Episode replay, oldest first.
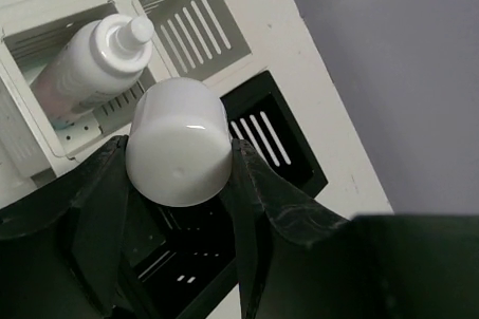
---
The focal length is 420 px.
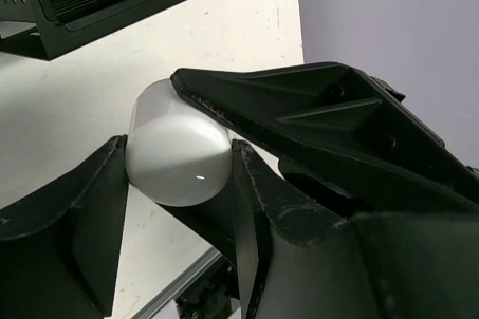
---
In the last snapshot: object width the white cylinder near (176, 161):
1.5 inches.
